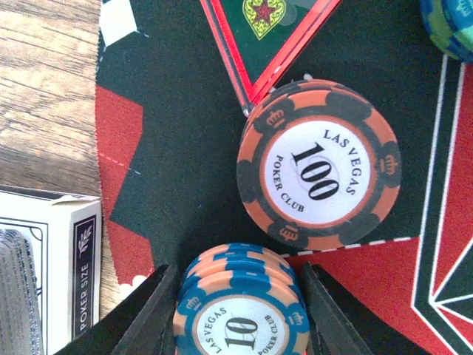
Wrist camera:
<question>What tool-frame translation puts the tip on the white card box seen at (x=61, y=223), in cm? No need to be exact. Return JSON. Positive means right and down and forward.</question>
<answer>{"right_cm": -5, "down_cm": -2, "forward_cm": 0}</answer>
